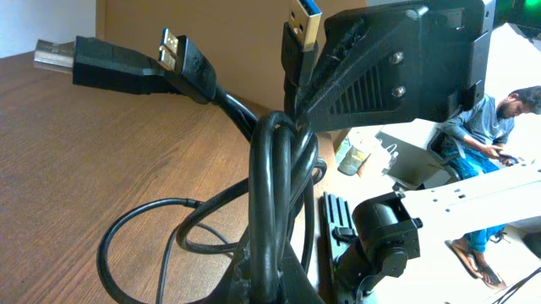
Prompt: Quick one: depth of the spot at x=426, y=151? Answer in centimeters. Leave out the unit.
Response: 250.7

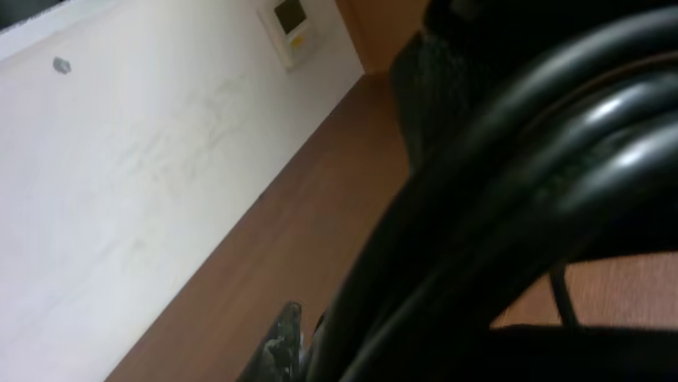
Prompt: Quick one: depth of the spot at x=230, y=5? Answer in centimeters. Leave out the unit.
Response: 66.9

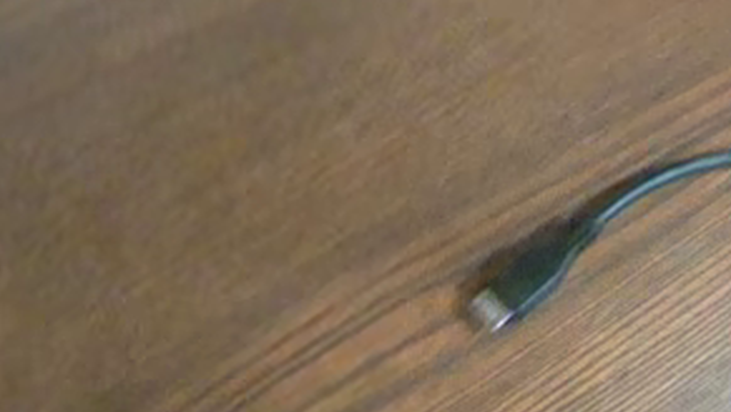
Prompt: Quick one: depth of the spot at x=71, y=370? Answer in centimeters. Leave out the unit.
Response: 22.2

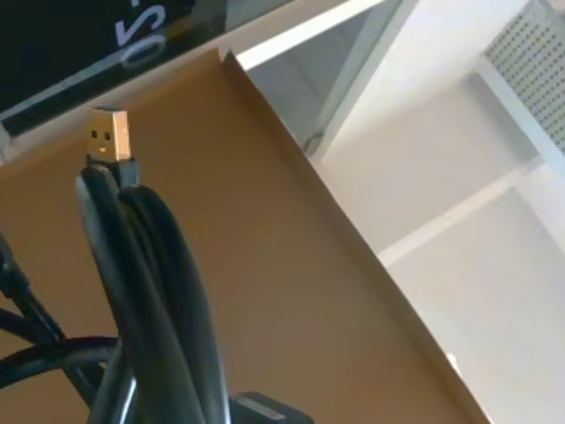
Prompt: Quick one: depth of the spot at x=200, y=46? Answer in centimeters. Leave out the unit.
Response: 109.1

